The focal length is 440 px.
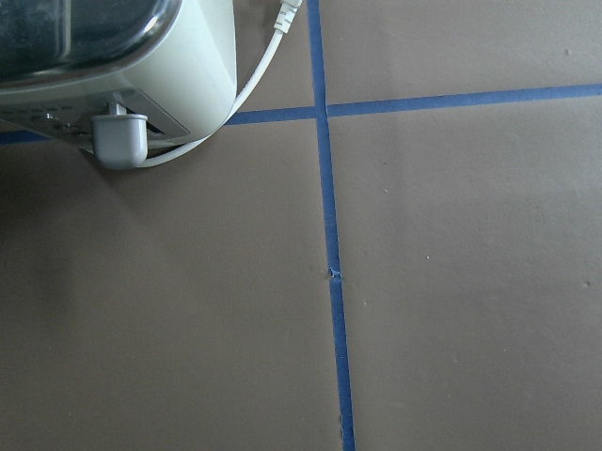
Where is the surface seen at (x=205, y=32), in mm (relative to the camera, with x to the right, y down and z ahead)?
(-50, -103, 229)

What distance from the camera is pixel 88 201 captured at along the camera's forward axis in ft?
1.169

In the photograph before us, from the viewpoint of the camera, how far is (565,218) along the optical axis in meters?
0.358

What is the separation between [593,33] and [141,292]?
16.87 inches

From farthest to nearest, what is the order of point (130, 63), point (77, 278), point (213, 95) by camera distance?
1. point (77, 278)
2. point (213, 95)
3. point (130, 63)

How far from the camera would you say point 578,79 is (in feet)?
1.177

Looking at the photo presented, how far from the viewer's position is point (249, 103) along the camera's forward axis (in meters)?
0.357

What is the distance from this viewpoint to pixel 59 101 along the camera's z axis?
0.203 meters

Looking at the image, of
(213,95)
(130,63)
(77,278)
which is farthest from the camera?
(77,278)

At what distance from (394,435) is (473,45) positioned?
326mm

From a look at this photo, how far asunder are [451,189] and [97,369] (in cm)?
32.5

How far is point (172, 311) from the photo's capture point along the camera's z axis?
1.170 feet

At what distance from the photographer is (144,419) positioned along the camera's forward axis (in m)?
0.356

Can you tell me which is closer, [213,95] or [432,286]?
[213,95]

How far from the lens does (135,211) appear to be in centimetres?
35.6

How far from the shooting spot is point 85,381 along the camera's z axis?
356mm

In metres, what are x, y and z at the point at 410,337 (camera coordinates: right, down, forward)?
(0.089, 0.090, 0.357)

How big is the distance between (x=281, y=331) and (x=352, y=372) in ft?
0.219

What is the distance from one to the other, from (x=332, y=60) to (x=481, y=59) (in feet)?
0.400

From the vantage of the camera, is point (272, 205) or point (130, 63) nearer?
point (130, 63)

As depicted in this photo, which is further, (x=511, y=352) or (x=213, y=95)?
(x=511, y=352)

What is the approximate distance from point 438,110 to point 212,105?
185mm

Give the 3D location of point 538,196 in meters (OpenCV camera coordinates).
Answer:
(0.194, -0.026, 0.358)
